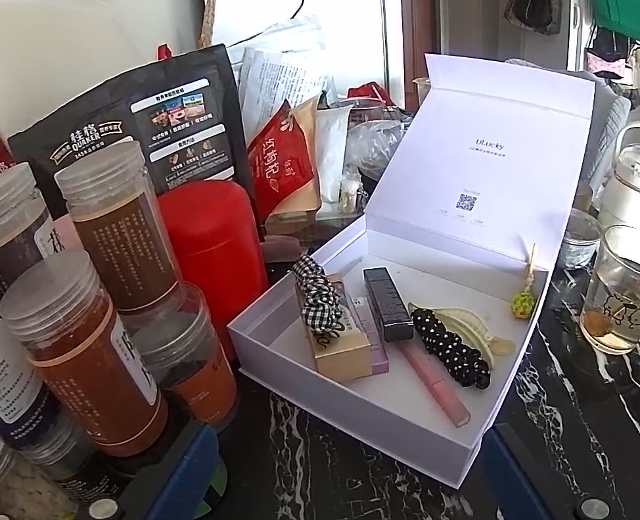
Query: The red canister at pixel 208,252 and the stick at pixel 523,298: which of them is farther from the lens?
Result: the stick
Query: depth from camera for the black-and-white checked scrunchie at pixel 315,292
Result: 31.7 centimetres
Query: Next, the distance between the black-and-white checked scrunchie at pixel 315,292 and the stick at pixel 523,298.
Result: 21.3 centimetres
Query: Range to the spot at 348,394?
Result: 26.9 centimetres
Query: distance from camera to the spot at 578,164?
Result: 38.2 centimetres
Query: I'd like to know which is nearer the camera: the spot at 387,21 or the spot at 500,388.
Result: the spot at 500,388
Query: Tell me how far it is between the spot at 348,394 and the red canister at pixel 208,252.
Result: 15.2 centimetres
